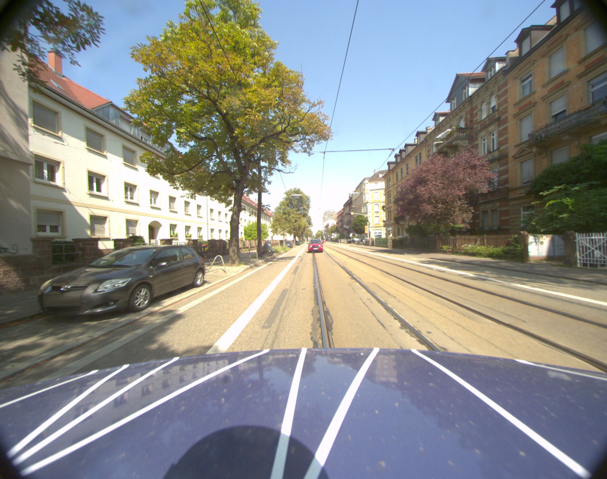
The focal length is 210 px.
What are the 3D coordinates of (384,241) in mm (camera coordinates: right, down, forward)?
(12845, -31, 34105)

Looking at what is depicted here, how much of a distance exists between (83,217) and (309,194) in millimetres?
47713

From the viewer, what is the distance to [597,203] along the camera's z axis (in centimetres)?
1038

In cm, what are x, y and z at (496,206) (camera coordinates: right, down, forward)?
(1784, -329, 1984)

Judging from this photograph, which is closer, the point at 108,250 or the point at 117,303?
the point at 117,303

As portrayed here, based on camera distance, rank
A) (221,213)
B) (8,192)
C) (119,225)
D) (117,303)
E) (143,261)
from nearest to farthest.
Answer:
(117,303)
(143,261)
(8,192)
(119,225)
(221,213)

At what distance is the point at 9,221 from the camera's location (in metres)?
6.26

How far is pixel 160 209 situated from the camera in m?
21.0

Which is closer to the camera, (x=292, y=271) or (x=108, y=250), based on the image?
(x=292, y=271)

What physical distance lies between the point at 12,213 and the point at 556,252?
22.5m

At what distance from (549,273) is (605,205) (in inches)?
251

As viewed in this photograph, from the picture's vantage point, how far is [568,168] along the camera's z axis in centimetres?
1247

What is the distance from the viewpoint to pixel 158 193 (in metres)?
20.8

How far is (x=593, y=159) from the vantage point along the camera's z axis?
11567mm

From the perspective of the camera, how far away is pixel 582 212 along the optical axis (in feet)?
34.2

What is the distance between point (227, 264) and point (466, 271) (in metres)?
13.1

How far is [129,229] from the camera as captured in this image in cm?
1756

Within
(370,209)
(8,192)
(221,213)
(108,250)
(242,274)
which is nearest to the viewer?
(8,192)

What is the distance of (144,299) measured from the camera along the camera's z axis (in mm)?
5066

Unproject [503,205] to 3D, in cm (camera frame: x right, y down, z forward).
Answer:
(1784, -331, 1912)

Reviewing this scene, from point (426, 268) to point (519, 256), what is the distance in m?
5.75

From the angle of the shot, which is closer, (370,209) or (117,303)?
(117,303)

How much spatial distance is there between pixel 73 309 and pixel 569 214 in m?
19.3
